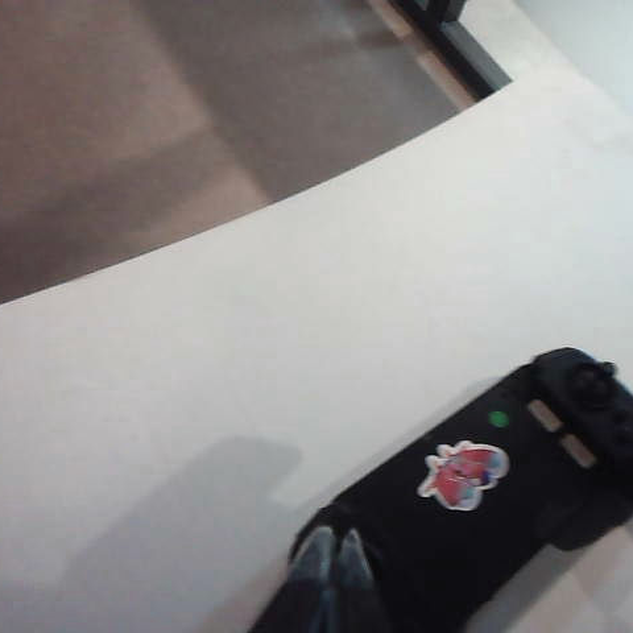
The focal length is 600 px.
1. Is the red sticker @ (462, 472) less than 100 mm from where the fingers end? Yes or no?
No.
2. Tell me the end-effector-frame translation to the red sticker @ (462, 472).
Right by 43 mm, down by 141 mm and forward by 168 mm.
